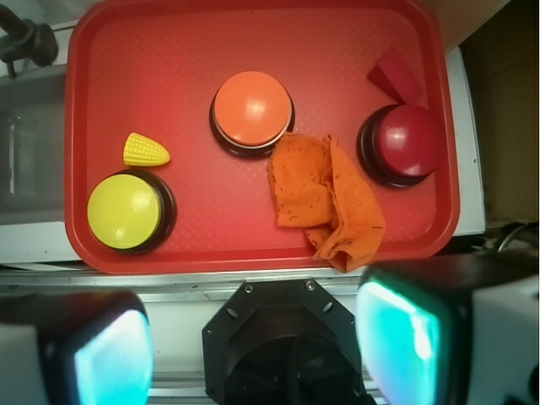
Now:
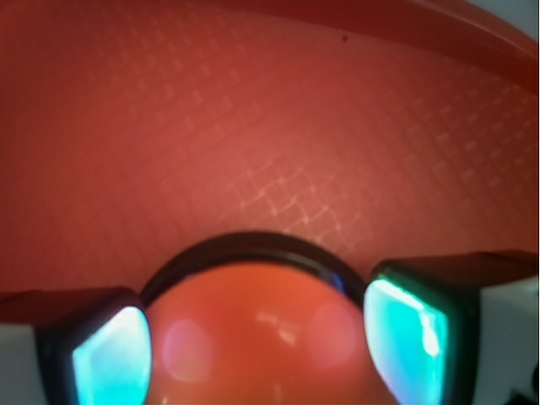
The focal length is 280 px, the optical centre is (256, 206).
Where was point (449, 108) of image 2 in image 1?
[304, 35]
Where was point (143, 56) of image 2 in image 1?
[196, 45]
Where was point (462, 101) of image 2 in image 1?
[308, 31]
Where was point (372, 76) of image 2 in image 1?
[274, 32]
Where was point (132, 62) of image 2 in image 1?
[192, 48]
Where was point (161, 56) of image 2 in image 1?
[202, 43]
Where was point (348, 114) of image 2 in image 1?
[269, 46]
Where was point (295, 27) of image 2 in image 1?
[244, 22]
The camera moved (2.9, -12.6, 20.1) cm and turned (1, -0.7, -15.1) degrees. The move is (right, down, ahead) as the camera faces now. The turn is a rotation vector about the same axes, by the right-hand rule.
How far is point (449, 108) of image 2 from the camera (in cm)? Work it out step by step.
In image 1: (304, 35)
Lens distortion: too large to triangulate
Estimated depth ≈ 10.4 cm
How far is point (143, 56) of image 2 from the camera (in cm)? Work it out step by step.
In image 1: (196, 45)
Lens distortion: too large to triangulate
Estimated depth ≈ 10.4 cm
